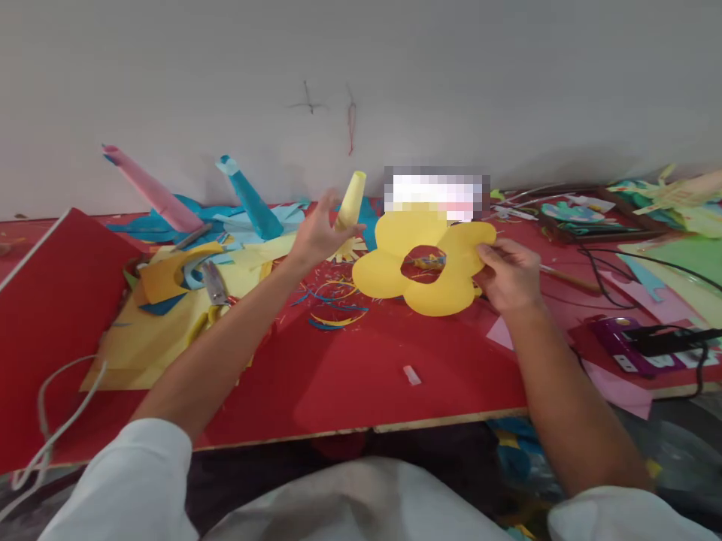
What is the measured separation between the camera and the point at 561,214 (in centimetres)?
57.6

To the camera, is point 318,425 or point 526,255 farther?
point 526,255

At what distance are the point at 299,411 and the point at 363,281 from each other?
24.1 cm

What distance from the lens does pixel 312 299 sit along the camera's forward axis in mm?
400

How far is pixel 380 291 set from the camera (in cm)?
35.5

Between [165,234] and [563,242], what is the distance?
0.843m

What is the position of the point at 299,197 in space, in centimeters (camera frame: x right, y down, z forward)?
(-14.3, -22.1, 54.4)

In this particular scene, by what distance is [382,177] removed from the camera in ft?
1.757

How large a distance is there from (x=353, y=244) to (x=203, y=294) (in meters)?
0.297

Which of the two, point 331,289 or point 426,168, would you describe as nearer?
point 331,289

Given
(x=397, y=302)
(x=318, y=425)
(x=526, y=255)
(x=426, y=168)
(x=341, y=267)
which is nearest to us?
(x=318, y=425)

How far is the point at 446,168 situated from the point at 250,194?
0.406m

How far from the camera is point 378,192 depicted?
0.557m

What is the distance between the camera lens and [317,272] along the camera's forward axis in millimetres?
438

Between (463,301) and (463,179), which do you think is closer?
(463,301)

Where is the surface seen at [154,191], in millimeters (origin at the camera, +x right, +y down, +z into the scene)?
(-344, -173, 375)

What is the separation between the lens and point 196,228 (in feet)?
1.580

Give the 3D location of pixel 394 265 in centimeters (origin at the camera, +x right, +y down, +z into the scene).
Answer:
(4.5, -0.9, 33.6)

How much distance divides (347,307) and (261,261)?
0.205 meters

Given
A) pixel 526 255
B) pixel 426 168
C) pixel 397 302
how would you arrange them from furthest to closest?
1. pixel 426 168
2. pixel 397 302
3. pixel 526 255

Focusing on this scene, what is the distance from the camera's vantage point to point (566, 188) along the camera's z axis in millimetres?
658

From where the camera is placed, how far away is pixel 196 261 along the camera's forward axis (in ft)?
1.412

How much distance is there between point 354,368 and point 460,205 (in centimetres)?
47.2
